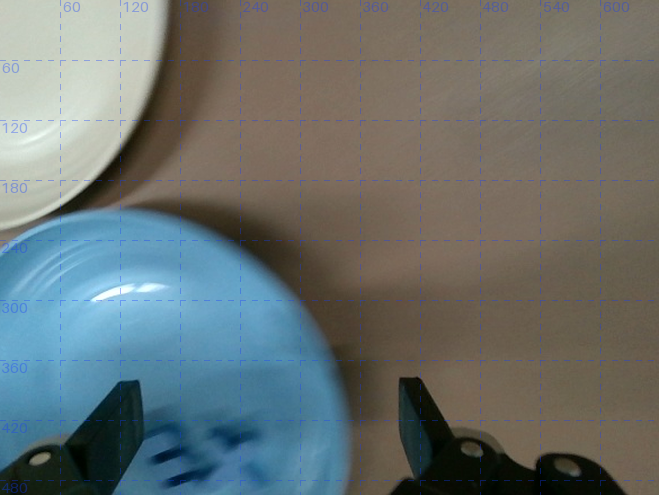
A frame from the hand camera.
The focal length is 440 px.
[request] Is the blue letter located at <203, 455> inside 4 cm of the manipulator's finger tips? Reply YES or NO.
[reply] NO.
